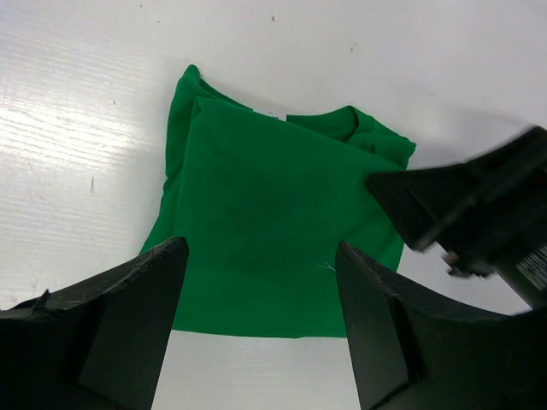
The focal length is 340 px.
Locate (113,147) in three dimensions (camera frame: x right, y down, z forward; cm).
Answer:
(-12.9, -4.9, 26.8)

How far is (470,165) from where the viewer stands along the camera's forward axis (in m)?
0.20

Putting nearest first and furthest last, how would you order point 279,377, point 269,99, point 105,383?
point 105,383, point 269,99, point 279,377

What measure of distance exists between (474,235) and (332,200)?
0.12 m

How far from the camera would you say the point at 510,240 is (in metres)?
0.20

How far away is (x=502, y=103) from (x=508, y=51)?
57mm

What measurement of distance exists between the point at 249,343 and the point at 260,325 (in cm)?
3.6

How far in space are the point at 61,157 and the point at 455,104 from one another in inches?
15.32

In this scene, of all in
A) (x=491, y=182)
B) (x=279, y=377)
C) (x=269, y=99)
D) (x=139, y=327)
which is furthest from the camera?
(x=279, y=377)

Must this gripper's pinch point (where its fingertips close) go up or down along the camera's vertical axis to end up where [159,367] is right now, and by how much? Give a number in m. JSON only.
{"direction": "down", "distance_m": 0.041}

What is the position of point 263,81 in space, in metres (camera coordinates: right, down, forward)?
(-0.009, -0.112, 0.295)

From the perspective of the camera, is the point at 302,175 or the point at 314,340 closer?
the point at 302,175

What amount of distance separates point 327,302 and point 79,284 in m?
0.27

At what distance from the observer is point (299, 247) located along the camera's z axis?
304mm

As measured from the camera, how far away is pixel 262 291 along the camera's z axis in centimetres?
31.0

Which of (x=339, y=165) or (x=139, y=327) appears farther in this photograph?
(x=339, y=165)

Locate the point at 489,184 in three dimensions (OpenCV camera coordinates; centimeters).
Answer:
(12.5, -1.4, 19.3)

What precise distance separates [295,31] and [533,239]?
0.24m

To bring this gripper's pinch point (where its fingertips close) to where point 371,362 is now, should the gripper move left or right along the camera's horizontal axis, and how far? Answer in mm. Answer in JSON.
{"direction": "right", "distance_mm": 34}

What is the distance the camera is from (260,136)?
0.26 metres

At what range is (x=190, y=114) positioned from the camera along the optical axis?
0.26m

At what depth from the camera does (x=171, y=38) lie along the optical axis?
26.6cm

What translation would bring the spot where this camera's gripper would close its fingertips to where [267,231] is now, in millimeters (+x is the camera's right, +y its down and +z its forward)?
(1, 4, 141)

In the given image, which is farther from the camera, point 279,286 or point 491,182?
point 279,286

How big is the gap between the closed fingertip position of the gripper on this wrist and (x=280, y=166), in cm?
13.1

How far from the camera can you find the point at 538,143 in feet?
0.60

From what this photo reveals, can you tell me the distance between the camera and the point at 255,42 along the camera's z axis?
0.29 metres
